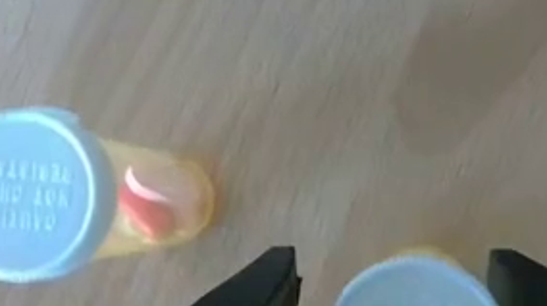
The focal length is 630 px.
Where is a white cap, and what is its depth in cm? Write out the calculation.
Location: (27, 181)
Opposite edges: (27, 108), (27, 281)
Size in pixels = 281 − 108 = 173 px
True size ≈ 2.7 cm
Distance = focal length × true size / size in pixels = 630 × 2.7 / 173 = 9.8 cm
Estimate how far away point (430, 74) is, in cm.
15.0
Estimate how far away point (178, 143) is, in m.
0.156
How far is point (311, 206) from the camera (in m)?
0.151
